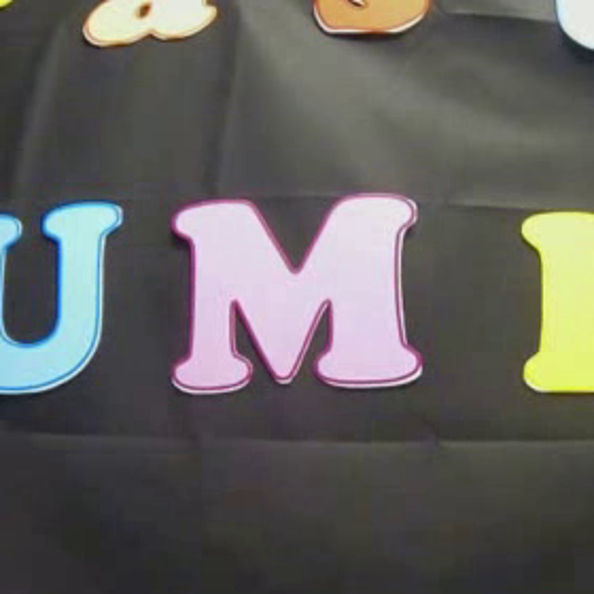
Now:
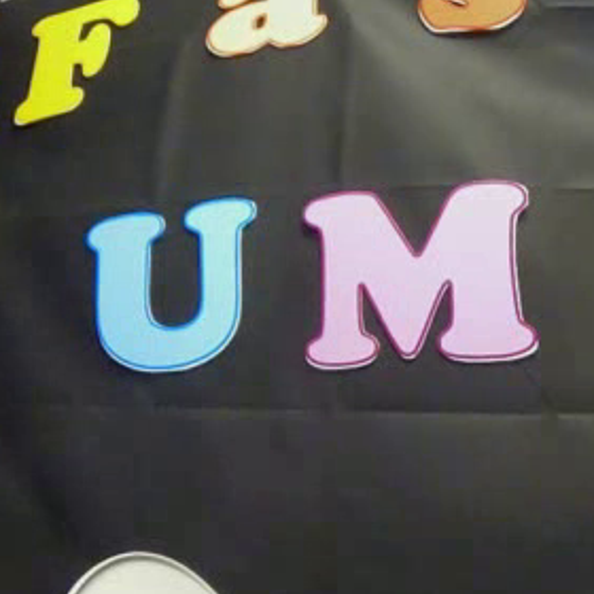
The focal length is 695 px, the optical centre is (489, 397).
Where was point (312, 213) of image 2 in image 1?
[184, 221]
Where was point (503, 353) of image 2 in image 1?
[385, 378]
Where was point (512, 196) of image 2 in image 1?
[399, 211]
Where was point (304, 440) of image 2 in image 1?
[170, 469]
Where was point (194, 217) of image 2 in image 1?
[54, 222]
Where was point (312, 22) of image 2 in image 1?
[200, 14]
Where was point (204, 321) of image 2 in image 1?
[62, 337]
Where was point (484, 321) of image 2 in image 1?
[365, 343]
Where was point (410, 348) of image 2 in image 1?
[285, 372]
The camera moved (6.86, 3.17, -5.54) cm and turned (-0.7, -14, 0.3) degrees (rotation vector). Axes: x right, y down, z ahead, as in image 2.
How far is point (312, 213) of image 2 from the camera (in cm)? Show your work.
Match in image 1: (184, 221)
Lens distortion: too large to triangulate
Estimated depth ≈ 105.8 cm
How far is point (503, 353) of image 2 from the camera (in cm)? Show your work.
Match in image 1: (385, 378)
Lens distortion: too large to triangulate
Estimated depth ≈ 103.9 cm
